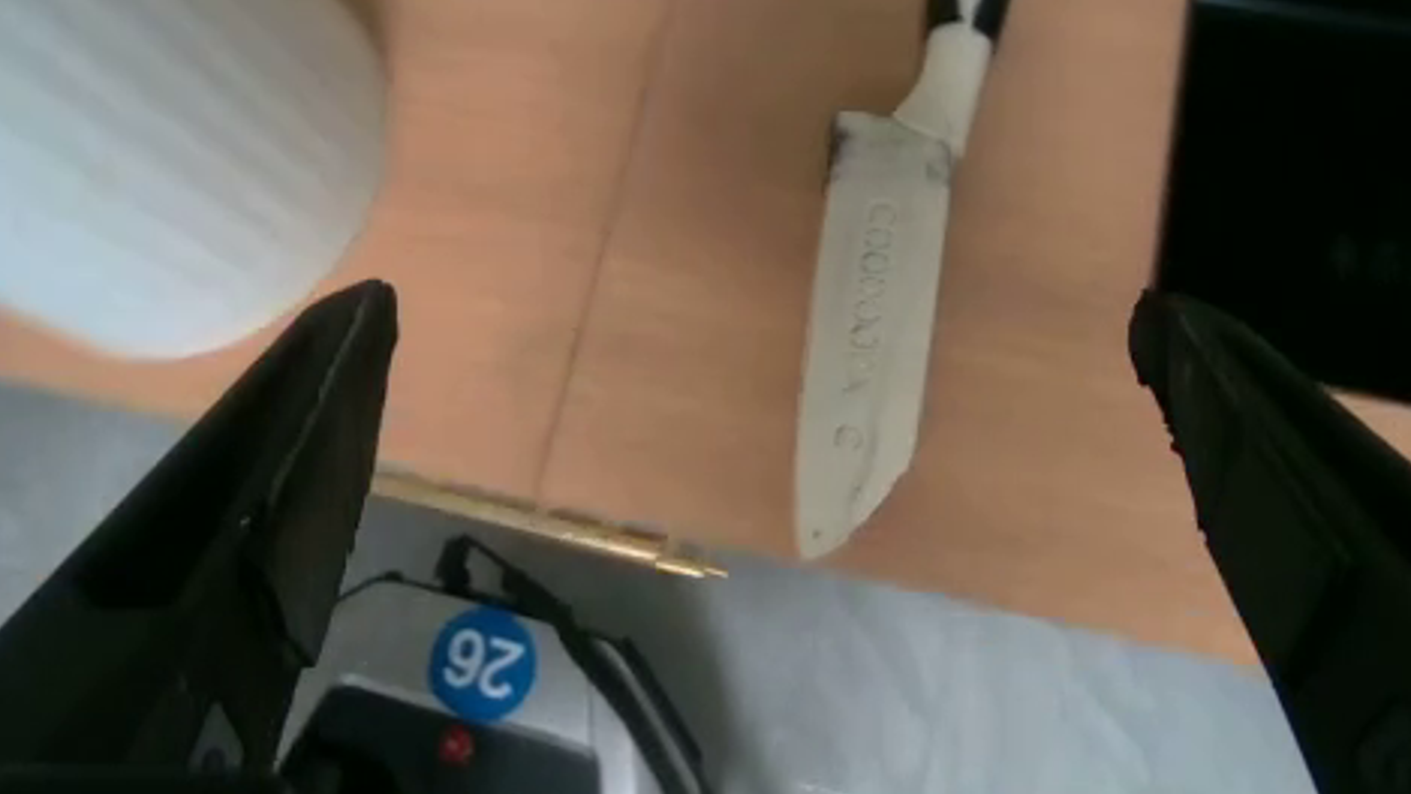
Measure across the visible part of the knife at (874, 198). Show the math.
Physical size ≈ 4.2 cm
Edges: (829, 189), (947, 214)
Size in pixels = sqrt((947 - 829)^2 + (214 - 189)^2) = 121 px
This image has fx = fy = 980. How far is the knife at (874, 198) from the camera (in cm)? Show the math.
Depth = focal length * physical size / size in pixels = 980 * 4.2 / 121 = 34.0 cm
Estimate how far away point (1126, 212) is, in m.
0.34
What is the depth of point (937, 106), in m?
0.35
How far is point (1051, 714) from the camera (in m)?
1.00
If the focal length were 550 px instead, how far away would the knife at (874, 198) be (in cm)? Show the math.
Depth = focal length * physical size / size in pixels = 550 * 4.2 / 121 = 19.1 cm
